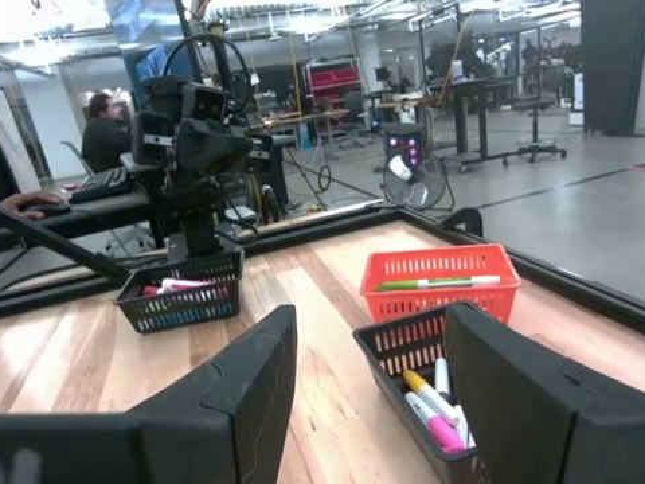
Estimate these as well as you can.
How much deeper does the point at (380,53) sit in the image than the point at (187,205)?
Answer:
360.0 cm, approximately.
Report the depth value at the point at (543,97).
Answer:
Estimated at 475.2 cm.
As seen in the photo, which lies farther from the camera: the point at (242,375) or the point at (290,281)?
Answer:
Looks like the point at (290,281).
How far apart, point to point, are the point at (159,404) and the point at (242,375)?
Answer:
Close to 1.4 cm.
